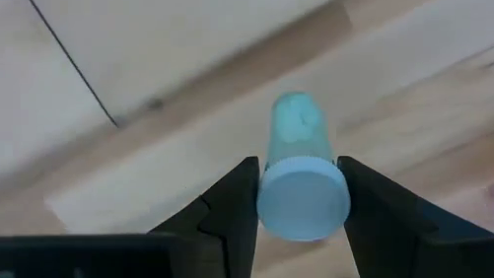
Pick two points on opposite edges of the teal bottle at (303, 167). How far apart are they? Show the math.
Real size ~ 2.2 cm
Edges: (266, 162), (342, 173)
Apparent size = sqrt((342 - 266)**2 + (173 - 162)**2) = 77 px
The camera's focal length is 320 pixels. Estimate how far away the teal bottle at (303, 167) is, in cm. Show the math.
Depth = focal length * real size / apparent size = 320 * 2.2 / 77 = 9.1 cm
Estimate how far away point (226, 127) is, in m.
0.224
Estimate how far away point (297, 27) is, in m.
0.202
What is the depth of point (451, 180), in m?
0.221
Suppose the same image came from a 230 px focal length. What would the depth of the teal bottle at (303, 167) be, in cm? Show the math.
Depth = focal length * real size / apparent size = 230 * 2.2 / 77 = 6.6 cm
